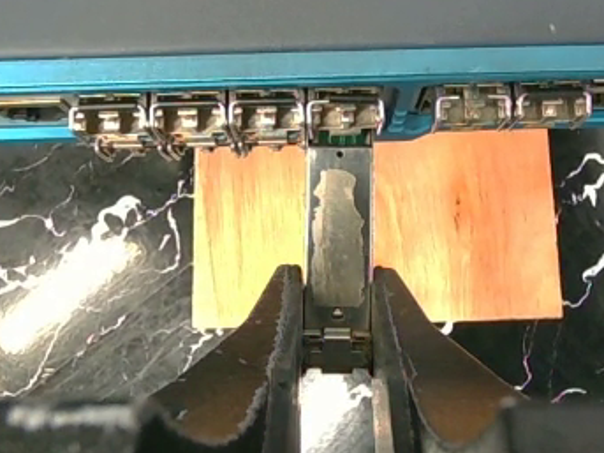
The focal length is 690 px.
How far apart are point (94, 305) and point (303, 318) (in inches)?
13.73

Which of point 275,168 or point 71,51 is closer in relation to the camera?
point 71,51

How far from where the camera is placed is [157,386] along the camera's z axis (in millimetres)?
437

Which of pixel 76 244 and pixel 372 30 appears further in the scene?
pixel 76 244

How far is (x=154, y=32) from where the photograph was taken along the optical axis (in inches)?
4.70

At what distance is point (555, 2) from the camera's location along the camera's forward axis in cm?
11.7

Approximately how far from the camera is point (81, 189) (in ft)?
1.510

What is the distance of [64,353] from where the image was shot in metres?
0.446

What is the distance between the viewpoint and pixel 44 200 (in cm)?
46.2

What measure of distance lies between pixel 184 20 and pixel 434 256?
0.318 meters

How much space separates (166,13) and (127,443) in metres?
0.098

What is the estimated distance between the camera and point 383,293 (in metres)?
0.125

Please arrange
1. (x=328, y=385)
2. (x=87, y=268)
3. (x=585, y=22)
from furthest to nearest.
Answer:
(x=87, y=268) > (x=328, y=385) > (x=585, y=22)

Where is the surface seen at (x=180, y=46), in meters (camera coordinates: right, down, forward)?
(-0.021, -0.031, 0.119)

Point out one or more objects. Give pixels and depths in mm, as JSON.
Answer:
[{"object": "plug", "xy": [340, 230], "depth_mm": 135}]

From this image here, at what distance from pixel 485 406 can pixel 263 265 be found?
1.160ft

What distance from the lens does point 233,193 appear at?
43.5 centimetres

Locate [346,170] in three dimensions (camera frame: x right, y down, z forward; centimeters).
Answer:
(0.9, -1.1, 13.4)
